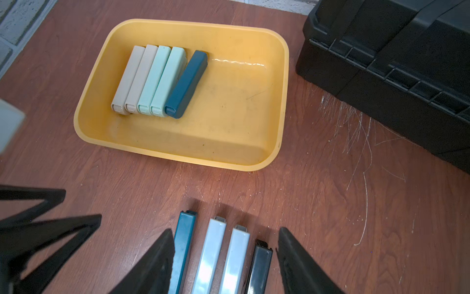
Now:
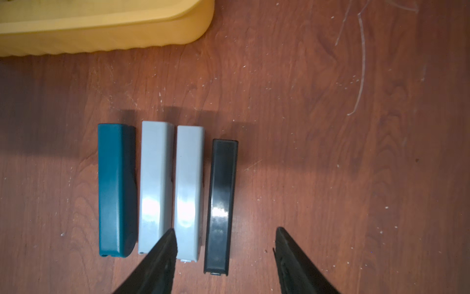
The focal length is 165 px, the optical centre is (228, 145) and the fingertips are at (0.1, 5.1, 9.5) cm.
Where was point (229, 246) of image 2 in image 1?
out of view
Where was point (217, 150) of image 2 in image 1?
[257, 254]
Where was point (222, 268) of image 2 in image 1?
out of view
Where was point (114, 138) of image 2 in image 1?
[188, 223]
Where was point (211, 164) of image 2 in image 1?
[251, 261]
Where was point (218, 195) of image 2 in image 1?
[254, 287]
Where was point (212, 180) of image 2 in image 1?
[250, 274]
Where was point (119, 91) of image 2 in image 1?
[192, 184]
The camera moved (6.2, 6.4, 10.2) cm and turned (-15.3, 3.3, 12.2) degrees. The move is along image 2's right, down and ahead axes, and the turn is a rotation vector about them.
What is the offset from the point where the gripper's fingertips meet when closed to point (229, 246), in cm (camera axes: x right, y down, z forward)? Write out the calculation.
Match in image 1: out of view, so can't triangulate
Estimated depth ≈ 17.1 cm
Right of the camera ≈ 0.0 cm
Down from the camera ≈ 9.9 cm
Offset = (right, down, depth) - fingertips = (0.0, 9.9, 17.1) - (0.1, 5.1, 9.5) = (-0.1, 4.8, 7.6) cm
Between the fingers? no
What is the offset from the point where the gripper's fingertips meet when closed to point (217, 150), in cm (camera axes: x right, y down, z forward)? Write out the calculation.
Match in image 1: (257, 254)
Lens distortion: small
Corrected for the turn = (257, 254) rotated by (15.3, -3.3, -12.2) degrees = (260, 192)
Parallax in x = 260 - 217 = 43 px
Pixels from centre = 260 - 228 = 32 px
Depth = (focal length * move right - pixels from centre * move ahead) / parallax = (165 * 6.2 - 32 * 10.2) / 43 = (1023 - 326.4) / 43 = 696.6 / 43 = 16.2 cm
Right of the camera = (x - centre x) * depth / focal length = (217 - 228) * 16.2 / 165 = -1.1 cm
Down from the camera = (y - centre y) * depth / focal length = (150 - 145) * 16.2 / 165 = 0.5 cm
Offset = (right, down, depth) - fingertips = (-1.1, 0.5, 16.2) - (0.1, 5.1, 9.5) = (-1.2, -4.6, 6.7) cm
Between the fingers? no
